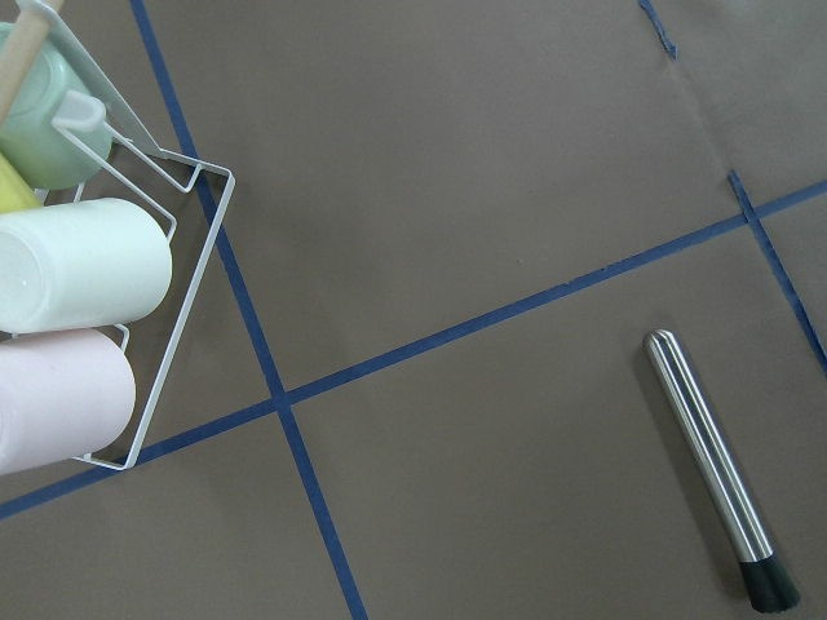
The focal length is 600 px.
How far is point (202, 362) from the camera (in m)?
0.438
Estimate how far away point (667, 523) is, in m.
0.439
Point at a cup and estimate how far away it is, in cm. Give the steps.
Position in the image: (67, 381)
Opposite edges: (57, 334), (71, 457)
Size in the image = sqrt((71 - 57)^2 + (457 - 334)^2) = 124 px
Physical size ≈ 6.5 cm
Distance = focal length * physical size / size in the image = 600 * 6.5 / 124 = 31.5 cm
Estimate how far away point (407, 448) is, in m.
0.437
